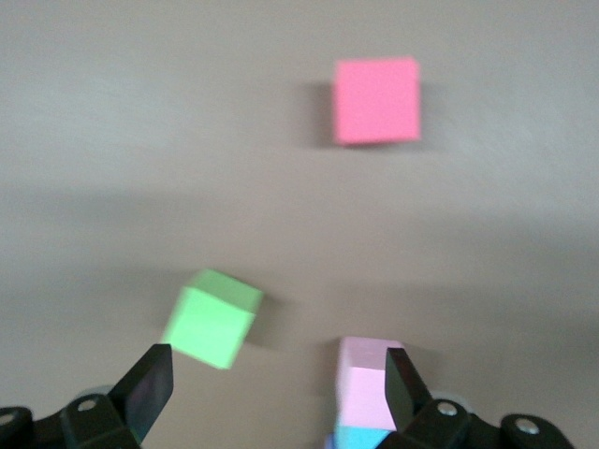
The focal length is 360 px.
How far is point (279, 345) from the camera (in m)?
0.386
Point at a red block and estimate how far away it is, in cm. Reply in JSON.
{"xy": [377, 101], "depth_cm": 28.4}
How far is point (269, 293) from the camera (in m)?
0.377
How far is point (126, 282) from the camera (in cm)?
37.9
